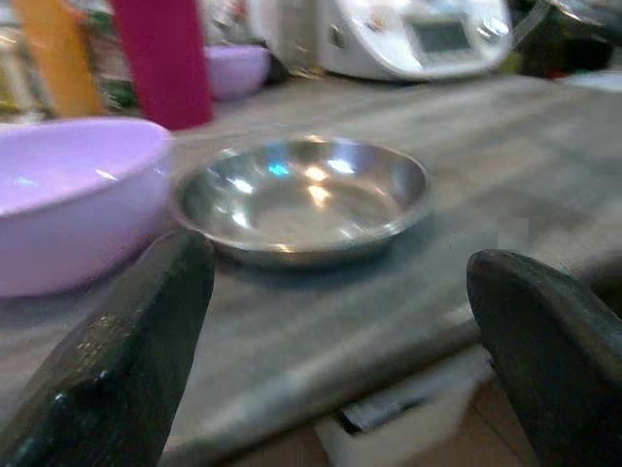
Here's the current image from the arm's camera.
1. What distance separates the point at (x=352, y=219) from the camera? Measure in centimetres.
25.9
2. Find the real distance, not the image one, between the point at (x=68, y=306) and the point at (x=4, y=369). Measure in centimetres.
3.9
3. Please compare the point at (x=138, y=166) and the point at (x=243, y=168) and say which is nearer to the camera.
point at (x=138, y=166)
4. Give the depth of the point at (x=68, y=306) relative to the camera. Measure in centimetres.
20.3
